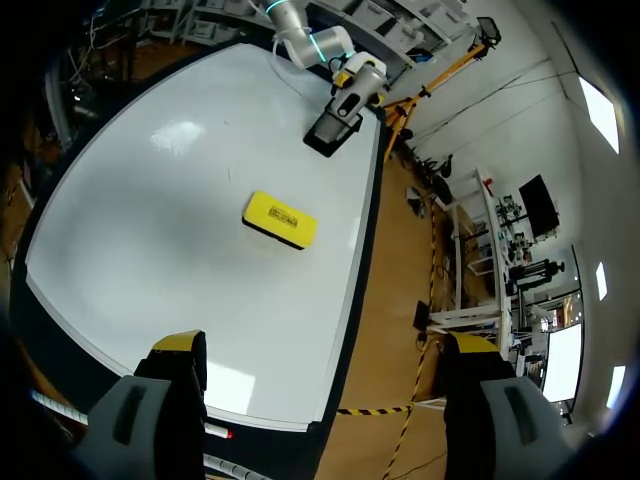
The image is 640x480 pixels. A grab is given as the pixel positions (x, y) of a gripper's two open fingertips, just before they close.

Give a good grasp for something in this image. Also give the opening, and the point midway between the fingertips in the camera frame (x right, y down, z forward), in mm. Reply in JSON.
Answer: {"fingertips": [[266, 247], [287, 202]], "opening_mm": 86, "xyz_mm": [-73, -32, 316]}

